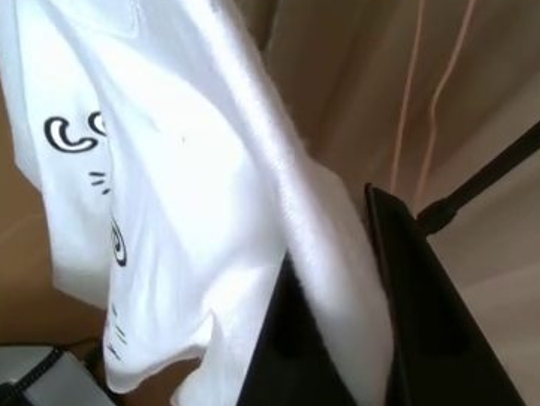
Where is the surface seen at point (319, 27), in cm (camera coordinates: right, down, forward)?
(8.4, -29.3, 81.4)

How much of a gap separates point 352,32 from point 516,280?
53.1cm

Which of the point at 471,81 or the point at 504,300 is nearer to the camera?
the point at 471,81

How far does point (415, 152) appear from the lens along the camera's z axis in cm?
83.9

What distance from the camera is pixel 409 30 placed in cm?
68.8

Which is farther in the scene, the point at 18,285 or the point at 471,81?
the point at 18,285

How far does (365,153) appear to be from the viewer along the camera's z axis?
948 millimetres

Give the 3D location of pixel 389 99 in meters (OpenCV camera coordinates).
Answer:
(0.202, -0.174, 0.805)

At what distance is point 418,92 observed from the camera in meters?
0.750

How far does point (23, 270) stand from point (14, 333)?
145 mm

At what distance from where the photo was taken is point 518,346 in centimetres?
96.2

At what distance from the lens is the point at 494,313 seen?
95.5 cm

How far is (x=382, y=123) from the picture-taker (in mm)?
859

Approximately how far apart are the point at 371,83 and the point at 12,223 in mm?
913

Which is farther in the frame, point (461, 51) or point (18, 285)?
point (18, 285)

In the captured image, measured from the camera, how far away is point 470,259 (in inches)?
35.60

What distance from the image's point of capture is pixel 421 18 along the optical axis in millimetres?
659

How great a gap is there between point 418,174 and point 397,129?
0.313 feet

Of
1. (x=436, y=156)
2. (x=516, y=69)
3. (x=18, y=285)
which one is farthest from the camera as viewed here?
(x=18, y=285)

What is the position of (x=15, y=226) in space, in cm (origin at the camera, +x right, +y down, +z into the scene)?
(-60.6, 5.9, 120.4)

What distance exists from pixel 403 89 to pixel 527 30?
0.232 m

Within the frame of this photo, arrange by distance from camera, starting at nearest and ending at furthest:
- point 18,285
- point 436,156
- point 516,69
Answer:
1. point 516,69
2. point 436,156
3. point 18,285

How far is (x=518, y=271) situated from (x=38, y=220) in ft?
3.571
